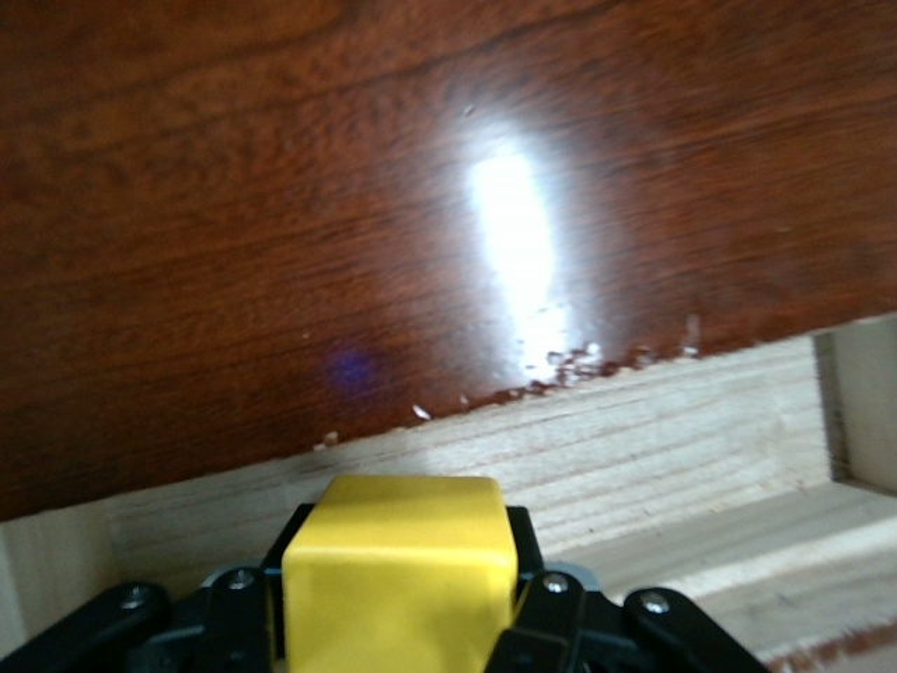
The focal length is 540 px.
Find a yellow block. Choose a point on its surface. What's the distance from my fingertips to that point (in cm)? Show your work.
Where the fingertips would meet: pixel (416, 536), depth ≈ 16.4 cm
Yellow block: pixel (400, 564), depth ≈ 11.0 cm
Forward = object depth - fingertip depth = 11.0 - 16.4 = -5.4 cm
Right of the fingertips ≈ 0.0 cm
Down from the fingertips ≈ -1.4 cm
Distance = √(forward² + right² + down²) = √((-5.4)² + 0.0² + (-1.4)²) = 5.6 cm
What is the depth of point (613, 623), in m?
0.108
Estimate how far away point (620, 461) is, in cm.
22.5
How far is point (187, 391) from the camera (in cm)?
11.9
